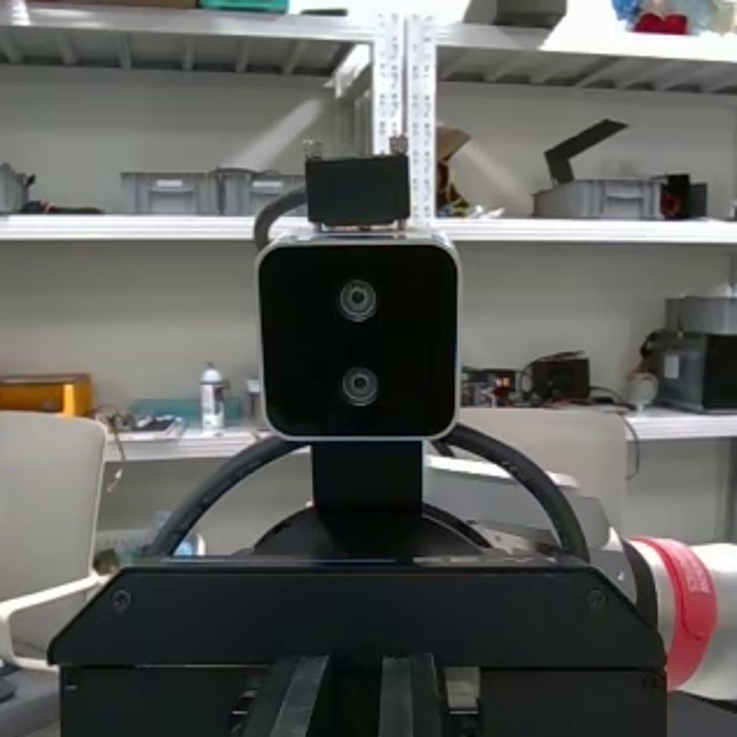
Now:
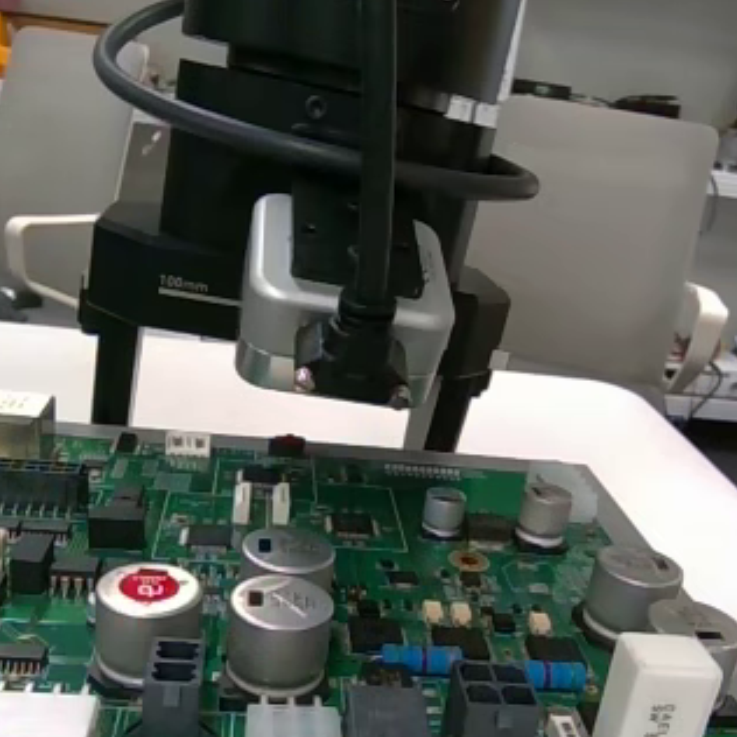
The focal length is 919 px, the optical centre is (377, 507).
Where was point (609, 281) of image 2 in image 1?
hidden
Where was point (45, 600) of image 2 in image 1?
out of view
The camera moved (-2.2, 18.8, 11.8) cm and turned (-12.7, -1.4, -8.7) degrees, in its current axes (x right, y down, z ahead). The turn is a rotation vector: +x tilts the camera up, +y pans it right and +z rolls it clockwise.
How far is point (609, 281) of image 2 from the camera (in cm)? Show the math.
Match in image 1: hidden, so can't triangulate
Depth by eye ≈ 170.8 cm
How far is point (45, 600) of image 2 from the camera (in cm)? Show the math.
Match in image 1: out of view, so can't triangulate
Depth by eye ≈ 18.3 cm
